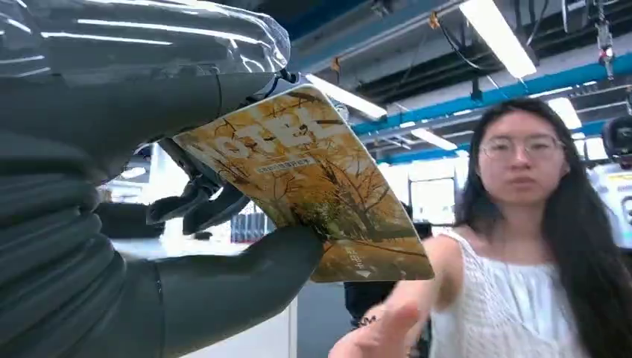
### Is pixel <589, 15> more remote from the camera than pixel <139, 235>?
(A) No
(B) Yes
B

### How much is the distance from pixel <589, 15> to pixel <139, 235>?
(A) 810 cm
(B) 112 cm
(C) 217 cm
(D) 419 cm
C

